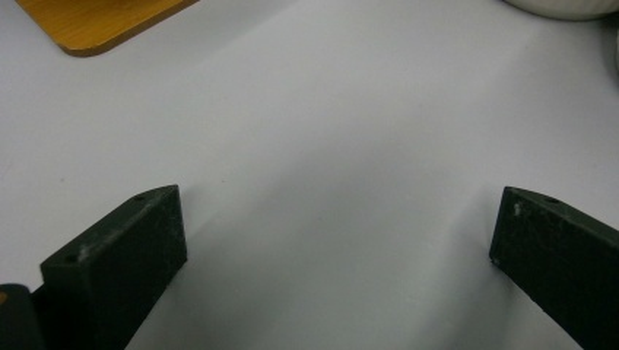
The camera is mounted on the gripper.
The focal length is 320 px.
### How much farther than the spot at 57,222 is the spot at 136,19 from the camera?
(A) 0.038 metres
(B) 0.072 metres
(C) 0.253 metres
(D) 0.135 metres
A

### depth of the spot at 375,321
(A) 0.044 metres
(B) 0.089 metres
B

### From this vantage point, how far off is the spot at 152,169?
(A) 0.219 metres
(B) 0.434 metres
(C) 0.110 metres
C

### How do the spot at 180,286 and the spot at 45,40 compare, which is closer to the camera?
(A) the spot at 45,40
(B) the spot at 180,286
B

### The spot at 539,43 is less than 0.1 metres from camera, true?
(A) No
(B) Yes
A

### Tell me how far it is between the spot at 45,40 and the spot at 375,321.
(A) 0.178 metres
(B) 0.297 metres
A

### how far away is the spot at 136,19 from the spot at 57,222
(A) 0.158 metres
(B) 0.093 metres
B

